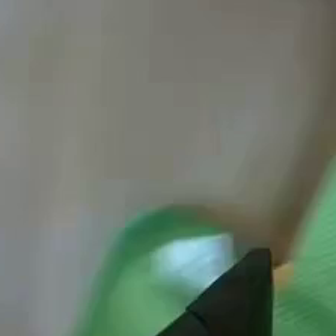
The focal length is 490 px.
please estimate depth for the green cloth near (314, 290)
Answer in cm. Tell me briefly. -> Approximately 15.5 centimeters.
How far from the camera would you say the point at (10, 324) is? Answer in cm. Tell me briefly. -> Looks like 21.5 centimeters.
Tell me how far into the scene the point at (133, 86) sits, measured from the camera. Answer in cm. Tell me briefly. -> Estimated at 15.3 centimeters.
